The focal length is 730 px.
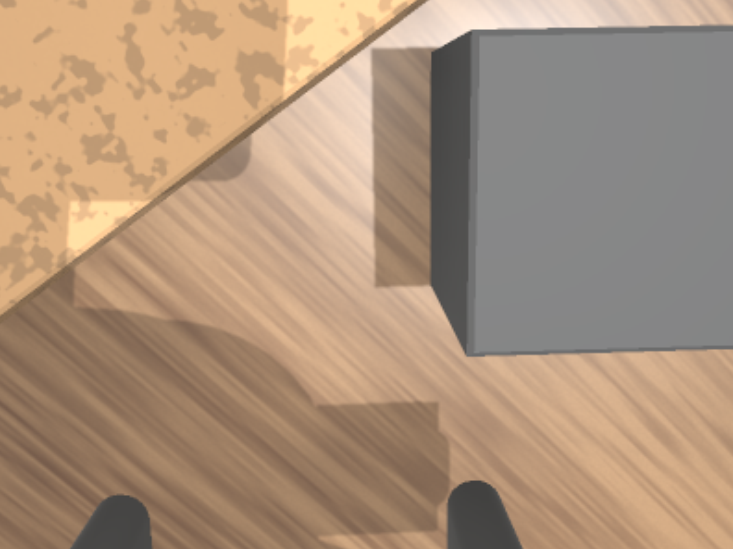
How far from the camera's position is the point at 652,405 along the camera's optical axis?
15.8 centimetres

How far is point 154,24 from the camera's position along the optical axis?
0.109m

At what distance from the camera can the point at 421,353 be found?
154 mm

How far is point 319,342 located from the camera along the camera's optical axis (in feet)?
0.499

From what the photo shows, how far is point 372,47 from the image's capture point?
0.139 meters

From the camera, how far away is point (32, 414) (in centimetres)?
15.4

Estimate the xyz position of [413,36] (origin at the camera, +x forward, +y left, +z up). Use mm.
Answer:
(139, -9, 45)

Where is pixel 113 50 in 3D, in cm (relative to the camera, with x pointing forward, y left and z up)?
(10.9, 3.8, 3.4)

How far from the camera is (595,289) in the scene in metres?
0.104

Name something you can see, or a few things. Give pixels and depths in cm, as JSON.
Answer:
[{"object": "block", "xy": [613, 185], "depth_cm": 10.1}]

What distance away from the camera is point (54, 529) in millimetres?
160
